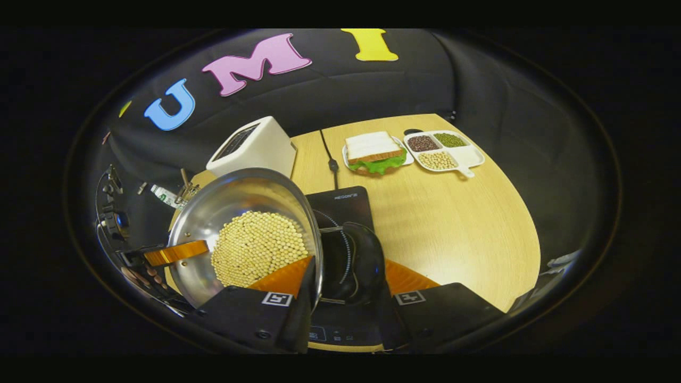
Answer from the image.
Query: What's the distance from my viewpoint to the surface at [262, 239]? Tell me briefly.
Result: Looks like 19.0 centimetres.
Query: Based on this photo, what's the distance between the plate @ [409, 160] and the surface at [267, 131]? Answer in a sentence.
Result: I get 29.7 centimetres.
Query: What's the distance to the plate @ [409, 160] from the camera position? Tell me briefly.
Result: Around 28.3 centimetres.
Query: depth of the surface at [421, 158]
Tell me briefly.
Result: 27.6 centimetres.
